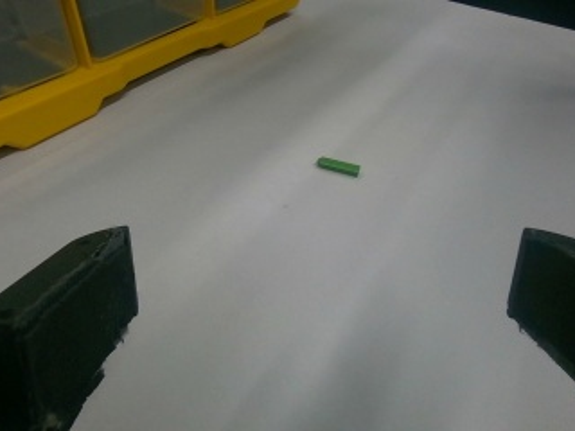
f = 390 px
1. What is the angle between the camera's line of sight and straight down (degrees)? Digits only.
44
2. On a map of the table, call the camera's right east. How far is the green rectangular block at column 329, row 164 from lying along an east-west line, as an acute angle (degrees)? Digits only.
21
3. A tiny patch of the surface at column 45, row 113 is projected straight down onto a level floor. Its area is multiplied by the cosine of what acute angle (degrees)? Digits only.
90
